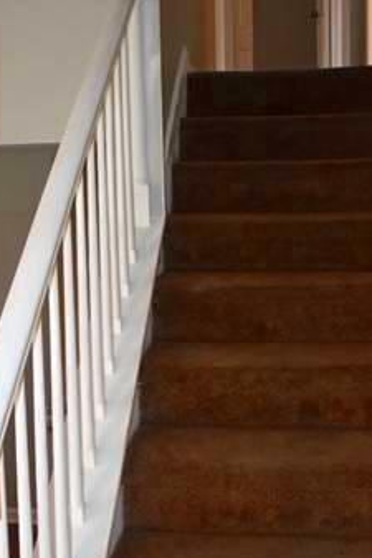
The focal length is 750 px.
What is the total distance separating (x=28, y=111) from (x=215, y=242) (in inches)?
28.8

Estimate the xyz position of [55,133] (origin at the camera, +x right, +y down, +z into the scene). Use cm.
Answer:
(-40, -45, 231)

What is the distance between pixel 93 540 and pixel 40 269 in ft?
2.16

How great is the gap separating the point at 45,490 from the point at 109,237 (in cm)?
77

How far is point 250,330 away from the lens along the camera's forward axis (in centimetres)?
226

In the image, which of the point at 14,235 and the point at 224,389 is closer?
the point at 224,389

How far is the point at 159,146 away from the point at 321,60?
3897mm

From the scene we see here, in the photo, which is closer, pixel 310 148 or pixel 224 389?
pixel 224 389

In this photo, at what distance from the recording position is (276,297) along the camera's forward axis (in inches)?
89.1

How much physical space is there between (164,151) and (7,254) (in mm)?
1802

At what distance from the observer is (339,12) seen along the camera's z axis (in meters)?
5.14

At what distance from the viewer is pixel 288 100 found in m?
3.31

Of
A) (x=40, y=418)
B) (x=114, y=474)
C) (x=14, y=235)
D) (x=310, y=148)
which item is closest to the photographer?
(x=40, y=418)

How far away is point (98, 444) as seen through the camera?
70.4 inches

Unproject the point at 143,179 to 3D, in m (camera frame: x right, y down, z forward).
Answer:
(-0.13, -0.31, 2.34)

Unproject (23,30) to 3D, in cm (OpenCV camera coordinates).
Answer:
(-50, -76, 230)

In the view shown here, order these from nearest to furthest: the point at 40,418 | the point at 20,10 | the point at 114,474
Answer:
the point at 40,418 < the point at 114,474 < the point at 20,10

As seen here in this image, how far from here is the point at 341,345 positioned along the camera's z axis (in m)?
2.21

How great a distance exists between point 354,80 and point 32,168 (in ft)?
5.52

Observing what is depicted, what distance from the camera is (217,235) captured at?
2530mm

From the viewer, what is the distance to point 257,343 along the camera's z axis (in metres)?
2.26

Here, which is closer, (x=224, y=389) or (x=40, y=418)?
(x=40, y=418)

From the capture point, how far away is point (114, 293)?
6.47 ft
